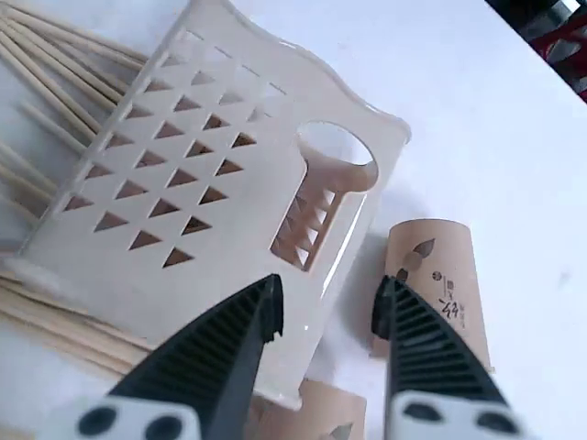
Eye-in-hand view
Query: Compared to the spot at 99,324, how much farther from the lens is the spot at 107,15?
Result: 0.051 m.
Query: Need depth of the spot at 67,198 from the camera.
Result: 0.176 m.
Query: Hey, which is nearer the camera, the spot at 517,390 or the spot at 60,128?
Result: The spot at 60,128.
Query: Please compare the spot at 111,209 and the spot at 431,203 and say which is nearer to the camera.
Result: The spot at 111,209.
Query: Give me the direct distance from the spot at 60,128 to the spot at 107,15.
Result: 0.091 m.
